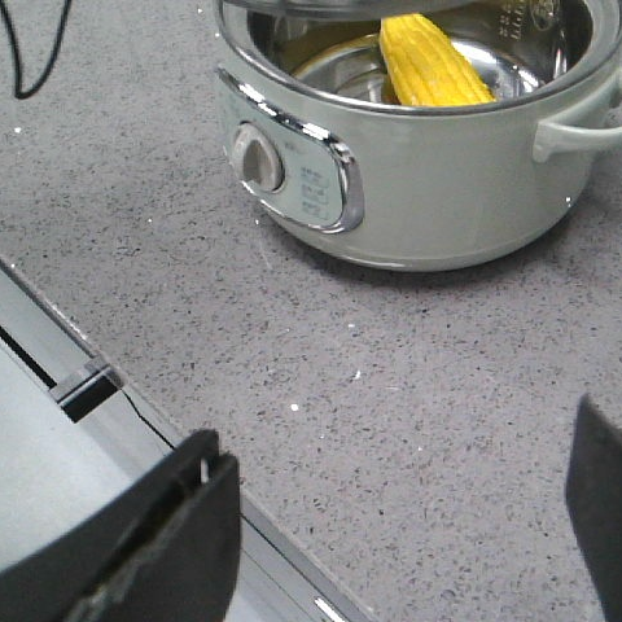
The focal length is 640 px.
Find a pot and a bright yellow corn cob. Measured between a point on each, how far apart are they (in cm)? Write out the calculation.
Pot: at (393, 187), depth ≈ 33.3 cm
Bright yellow corn cob: at (430, 74), depth ≈ 39.7 cm
Gap across the image ≈ 8.4 cm
Depth gap = 39.7 − 33.3 = 6.4 cm
Total distance = √(gap across the image² + depth gap²) = √(8.4² + 6.4²) = 10.6 cm
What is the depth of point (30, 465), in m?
1.141
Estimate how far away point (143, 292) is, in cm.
40.5
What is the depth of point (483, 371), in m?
0.372
